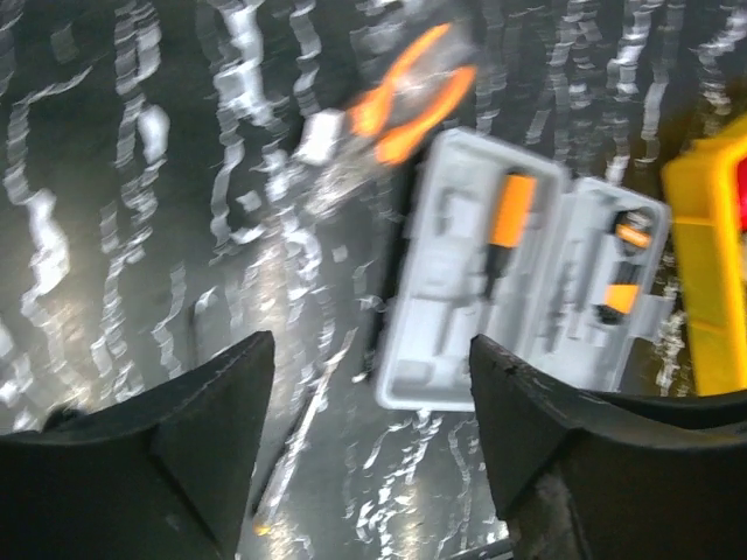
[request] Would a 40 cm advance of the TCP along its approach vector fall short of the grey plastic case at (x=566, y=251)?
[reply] No
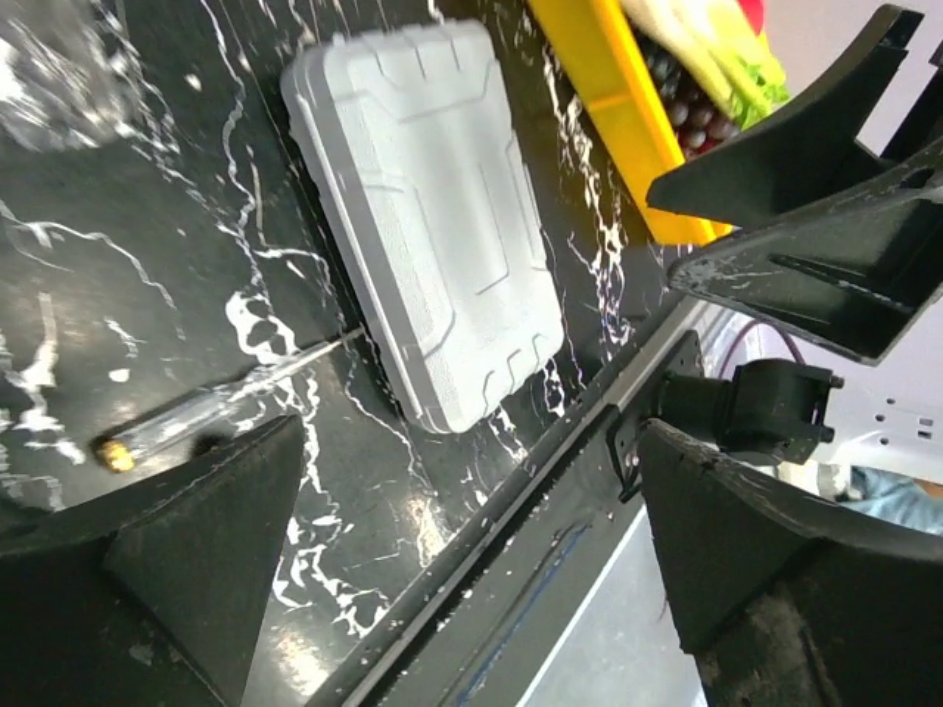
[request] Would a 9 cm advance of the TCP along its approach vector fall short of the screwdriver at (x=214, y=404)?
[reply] No
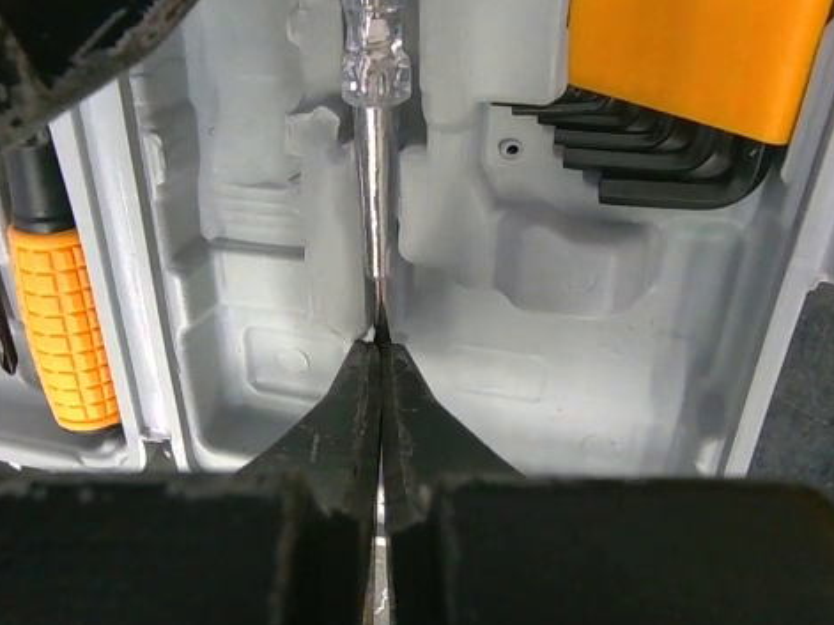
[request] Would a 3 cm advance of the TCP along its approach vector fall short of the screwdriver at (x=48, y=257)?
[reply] No
